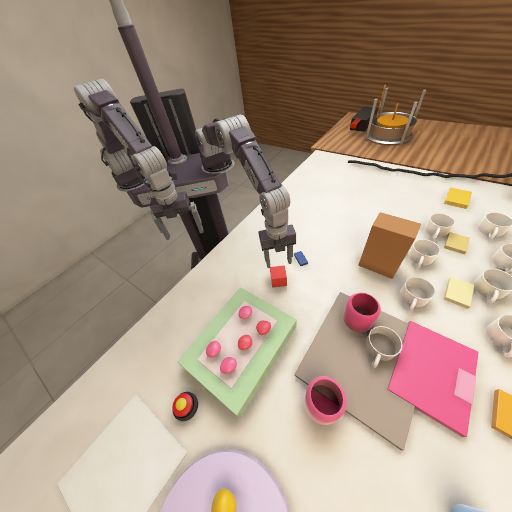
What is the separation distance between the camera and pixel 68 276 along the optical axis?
82.57 inches

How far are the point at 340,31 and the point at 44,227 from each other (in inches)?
122.03

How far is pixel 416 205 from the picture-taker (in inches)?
44.28

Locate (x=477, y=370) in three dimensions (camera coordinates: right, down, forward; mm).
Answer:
(631, 326, 655)

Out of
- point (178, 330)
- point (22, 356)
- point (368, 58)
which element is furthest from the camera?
point (368, 58)

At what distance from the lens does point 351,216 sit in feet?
3.70

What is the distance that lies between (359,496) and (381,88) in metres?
2.87

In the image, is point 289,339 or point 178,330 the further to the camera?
point 178,330

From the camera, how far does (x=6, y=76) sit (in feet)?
4.77

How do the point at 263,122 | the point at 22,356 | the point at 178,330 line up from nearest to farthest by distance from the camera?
the point at 178,330 < the point at 22,356 < the point at 263,122

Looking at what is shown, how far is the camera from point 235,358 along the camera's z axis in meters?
0.69

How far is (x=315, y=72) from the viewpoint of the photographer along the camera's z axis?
2.41 m

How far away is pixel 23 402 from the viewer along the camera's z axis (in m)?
1.43

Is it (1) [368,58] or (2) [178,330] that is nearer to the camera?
(2) [178,330]

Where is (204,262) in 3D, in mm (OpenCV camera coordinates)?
(-234, 30, 1046)

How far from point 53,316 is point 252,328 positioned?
1.95m

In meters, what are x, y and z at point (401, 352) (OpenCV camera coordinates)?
(0.437, 0.290, 0.690)

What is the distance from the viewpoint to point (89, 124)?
188.4 cm

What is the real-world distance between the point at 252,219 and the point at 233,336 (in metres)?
0.65

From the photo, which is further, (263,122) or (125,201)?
(263,122)

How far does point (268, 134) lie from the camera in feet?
10.64

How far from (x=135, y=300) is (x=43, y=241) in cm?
95.9

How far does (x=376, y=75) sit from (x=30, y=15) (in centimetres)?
263.5
